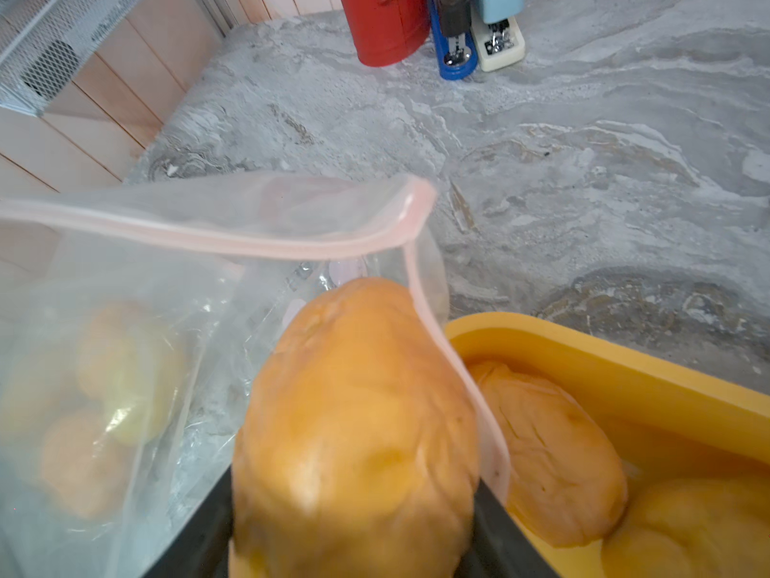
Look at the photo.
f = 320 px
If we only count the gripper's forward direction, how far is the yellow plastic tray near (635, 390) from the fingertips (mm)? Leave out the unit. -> 44
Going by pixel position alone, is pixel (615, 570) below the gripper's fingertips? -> yes
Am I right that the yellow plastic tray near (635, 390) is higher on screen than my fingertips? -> yes
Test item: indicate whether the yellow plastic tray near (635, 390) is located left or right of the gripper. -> right
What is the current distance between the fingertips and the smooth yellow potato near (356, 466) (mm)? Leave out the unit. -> 36
